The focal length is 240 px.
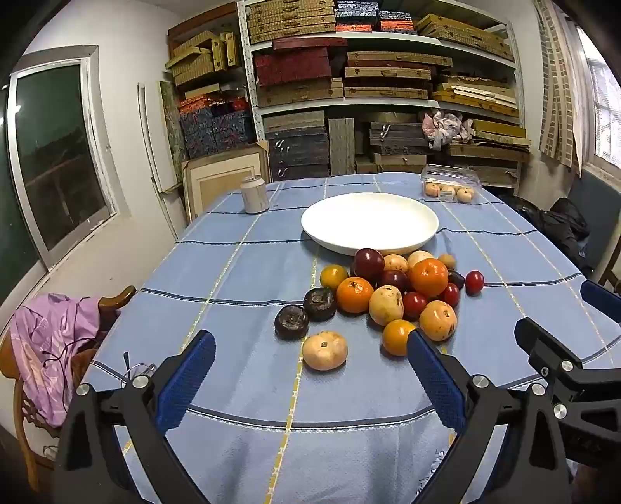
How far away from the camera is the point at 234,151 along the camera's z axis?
1377 mm

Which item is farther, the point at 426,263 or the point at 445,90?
the point at 445,90

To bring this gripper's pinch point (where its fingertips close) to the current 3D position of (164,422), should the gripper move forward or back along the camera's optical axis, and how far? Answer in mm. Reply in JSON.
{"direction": "back", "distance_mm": 77}

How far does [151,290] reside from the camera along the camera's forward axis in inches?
13.85

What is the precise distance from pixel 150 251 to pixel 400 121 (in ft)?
5.91

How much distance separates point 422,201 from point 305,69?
43.18 inches

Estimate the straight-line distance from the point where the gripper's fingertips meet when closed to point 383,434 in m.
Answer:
0.13

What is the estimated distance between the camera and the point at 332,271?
30.8 centimetres

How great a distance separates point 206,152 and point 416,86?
4.937ft

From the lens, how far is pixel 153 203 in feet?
4.14

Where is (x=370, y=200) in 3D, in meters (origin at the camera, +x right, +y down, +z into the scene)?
(0.134, -0.145, 0.521)

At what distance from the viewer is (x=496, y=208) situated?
48.0cm

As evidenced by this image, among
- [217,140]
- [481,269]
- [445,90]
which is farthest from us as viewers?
[217,140]

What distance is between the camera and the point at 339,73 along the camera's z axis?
111.2 cm

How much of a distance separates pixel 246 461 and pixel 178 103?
199.2cm

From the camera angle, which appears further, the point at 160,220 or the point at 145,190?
the point at 160,220

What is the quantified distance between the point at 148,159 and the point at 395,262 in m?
1.58

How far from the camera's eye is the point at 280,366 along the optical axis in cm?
23.6

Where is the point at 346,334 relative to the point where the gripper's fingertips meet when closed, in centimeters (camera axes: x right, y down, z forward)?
(4.0, 4.6, 13.2)

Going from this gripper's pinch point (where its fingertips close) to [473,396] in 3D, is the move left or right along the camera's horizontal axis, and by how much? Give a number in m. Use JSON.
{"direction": "right", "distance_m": 0.055}

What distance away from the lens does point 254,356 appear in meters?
0.25

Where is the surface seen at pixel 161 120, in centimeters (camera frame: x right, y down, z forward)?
(-101.9, -97.4, 116.5)

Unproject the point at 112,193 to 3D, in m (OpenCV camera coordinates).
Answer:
(-1.165, -0.411, 0.986)

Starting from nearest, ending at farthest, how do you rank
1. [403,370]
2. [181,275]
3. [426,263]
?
[403,370] → [426,263] → [181,275]

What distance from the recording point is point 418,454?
13.6 centimetres

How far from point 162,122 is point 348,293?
1.71m

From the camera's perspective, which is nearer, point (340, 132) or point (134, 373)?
point (134, 373)
